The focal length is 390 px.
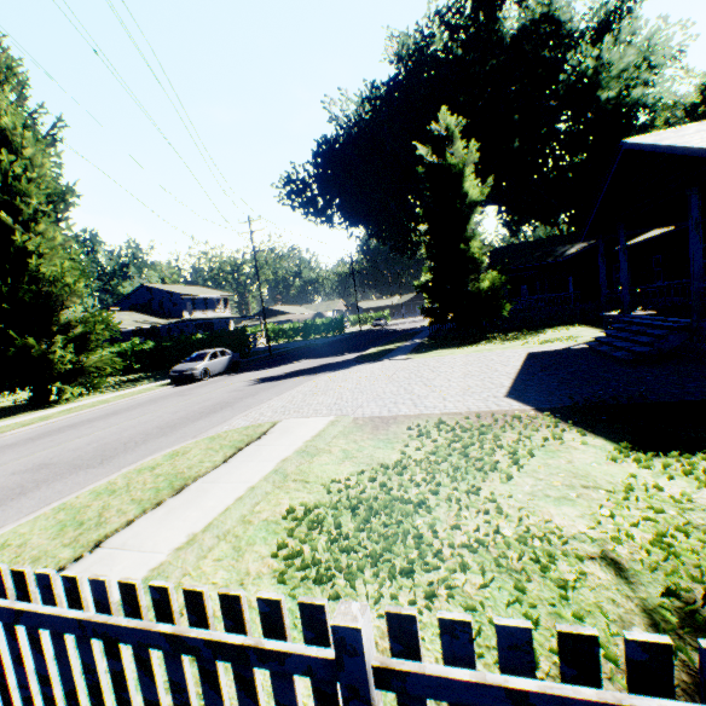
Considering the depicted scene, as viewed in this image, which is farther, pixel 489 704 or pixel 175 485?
pixel 175 485

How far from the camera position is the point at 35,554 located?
454 centimetres

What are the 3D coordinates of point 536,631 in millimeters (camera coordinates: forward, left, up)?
(3070, -1460, -2229)

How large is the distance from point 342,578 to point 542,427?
4912mm

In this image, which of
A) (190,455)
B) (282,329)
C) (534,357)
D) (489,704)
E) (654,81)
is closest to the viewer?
(489,704)

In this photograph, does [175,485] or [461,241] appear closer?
[175,485]

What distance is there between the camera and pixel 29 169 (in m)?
19.7

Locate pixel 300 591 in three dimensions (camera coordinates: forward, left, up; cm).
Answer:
(357, 50, -225)

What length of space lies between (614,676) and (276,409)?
9429mm

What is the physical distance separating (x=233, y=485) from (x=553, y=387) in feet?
26.1

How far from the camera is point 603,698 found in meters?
1.23

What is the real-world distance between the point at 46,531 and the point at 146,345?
113ft

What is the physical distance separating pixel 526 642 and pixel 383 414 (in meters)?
8.05

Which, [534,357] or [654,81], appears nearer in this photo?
[534,357]

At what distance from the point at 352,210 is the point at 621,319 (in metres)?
37.1

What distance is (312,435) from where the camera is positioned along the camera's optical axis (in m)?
7.96

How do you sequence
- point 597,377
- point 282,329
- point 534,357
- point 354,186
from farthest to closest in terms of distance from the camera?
1. point 282,329
2. point 354,186
3. point 534,357
4. point 597,377

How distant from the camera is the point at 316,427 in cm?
859

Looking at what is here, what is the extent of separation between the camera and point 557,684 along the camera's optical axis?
1287 mm

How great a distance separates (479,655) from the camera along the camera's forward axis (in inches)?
117

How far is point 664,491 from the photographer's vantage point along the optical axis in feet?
15.0

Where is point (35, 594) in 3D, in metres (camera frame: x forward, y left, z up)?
(2.06, 1.75, -1.33)

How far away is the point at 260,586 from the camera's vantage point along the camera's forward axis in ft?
11.9
